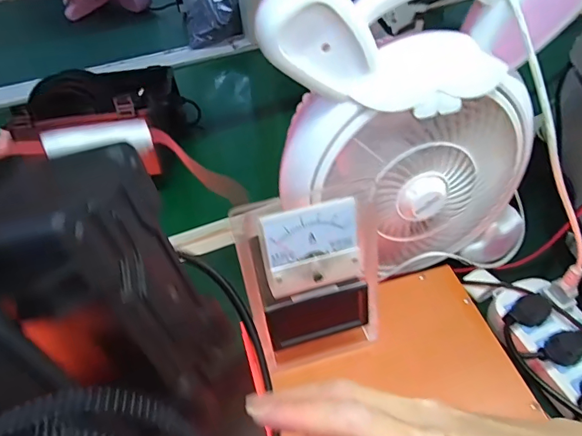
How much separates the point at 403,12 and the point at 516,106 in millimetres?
137

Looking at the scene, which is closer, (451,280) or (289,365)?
(289,365)

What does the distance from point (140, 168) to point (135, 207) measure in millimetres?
23

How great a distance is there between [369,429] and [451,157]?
24.8 centimetres

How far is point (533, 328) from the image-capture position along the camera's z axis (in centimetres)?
37.3

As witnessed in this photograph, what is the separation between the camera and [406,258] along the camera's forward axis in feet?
1.34

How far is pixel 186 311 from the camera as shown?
25.4 centimetres

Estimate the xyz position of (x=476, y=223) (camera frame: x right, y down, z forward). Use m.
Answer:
(0.179, 0.007, 0.403)

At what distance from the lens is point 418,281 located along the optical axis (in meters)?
0.39

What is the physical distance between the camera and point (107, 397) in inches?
5.35

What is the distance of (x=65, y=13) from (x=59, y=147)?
2.876 feet

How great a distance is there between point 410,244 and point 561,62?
1.162ft

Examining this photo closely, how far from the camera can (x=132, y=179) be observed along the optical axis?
0.750ft

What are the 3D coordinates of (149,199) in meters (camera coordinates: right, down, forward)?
(-0.077, -0.008, 0.242)

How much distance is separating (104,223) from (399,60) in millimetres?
217

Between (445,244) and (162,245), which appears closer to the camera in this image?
(162,245)

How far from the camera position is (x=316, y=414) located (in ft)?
0.50

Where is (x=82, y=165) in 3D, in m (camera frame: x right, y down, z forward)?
(-0.102, -0.024, 0.221)

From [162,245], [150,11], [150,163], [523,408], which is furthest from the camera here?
[150,11]

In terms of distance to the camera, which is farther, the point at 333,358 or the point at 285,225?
the point at 333,358

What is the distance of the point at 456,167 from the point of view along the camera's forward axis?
1.130ft

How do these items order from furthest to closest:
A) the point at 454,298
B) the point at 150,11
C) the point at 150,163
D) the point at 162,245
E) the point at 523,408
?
1. the point at 150,11
2. the point at 150,163
3. the point at 454,298
4. the point at 523,408
5. the point at 162,245

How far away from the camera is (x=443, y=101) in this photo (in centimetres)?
30.5
